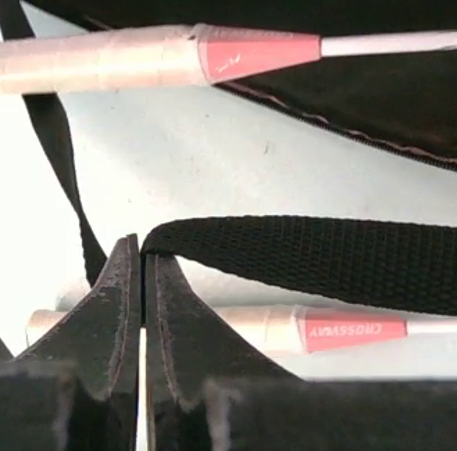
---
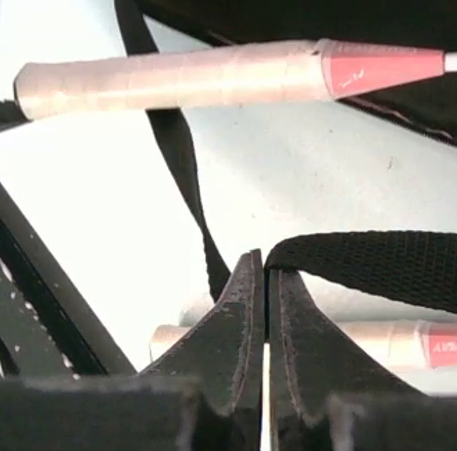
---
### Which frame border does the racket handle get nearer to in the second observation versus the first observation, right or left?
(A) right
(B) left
(A)

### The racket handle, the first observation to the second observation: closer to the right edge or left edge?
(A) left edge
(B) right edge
(B)

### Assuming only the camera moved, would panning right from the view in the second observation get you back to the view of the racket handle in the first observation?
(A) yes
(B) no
(A)

